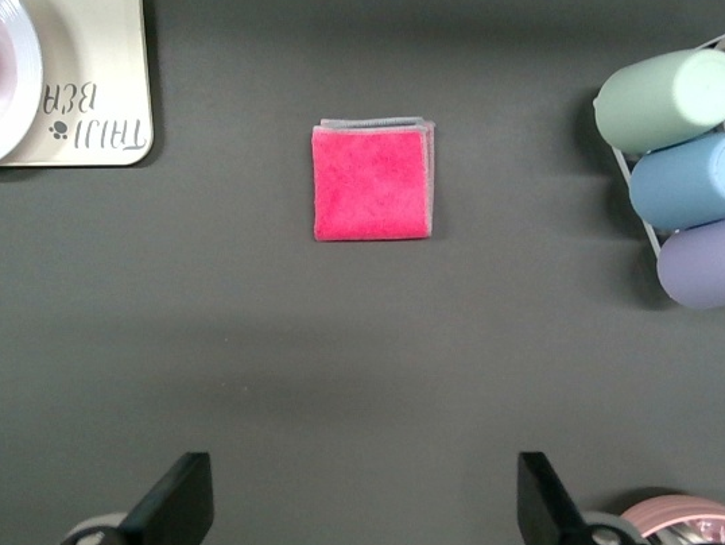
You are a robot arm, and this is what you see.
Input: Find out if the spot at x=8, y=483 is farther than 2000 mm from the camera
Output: nope
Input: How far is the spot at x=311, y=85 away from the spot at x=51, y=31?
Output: 280 mm
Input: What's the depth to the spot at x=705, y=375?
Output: 537 mm
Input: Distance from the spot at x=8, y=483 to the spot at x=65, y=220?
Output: 338 mm
